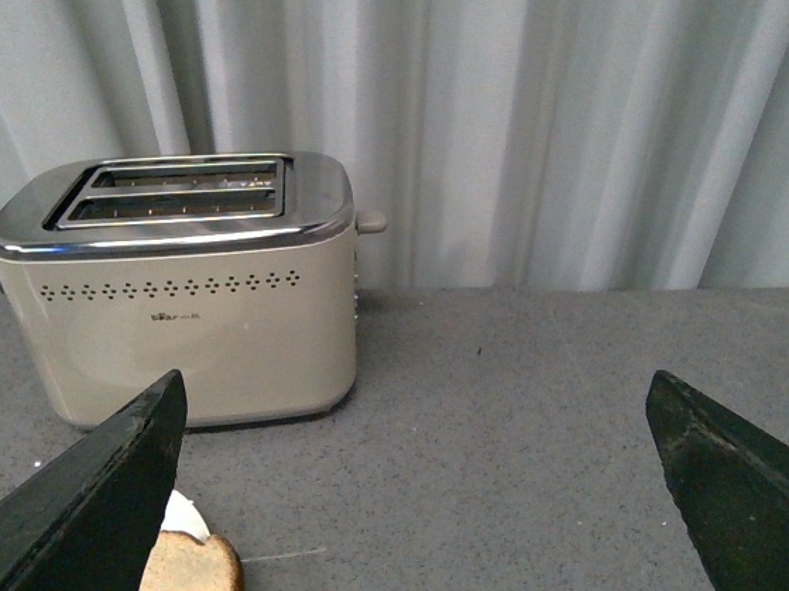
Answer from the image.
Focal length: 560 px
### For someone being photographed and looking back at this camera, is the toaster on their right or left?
Right

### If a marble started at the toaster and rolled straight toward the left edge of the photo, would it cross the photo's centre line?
No

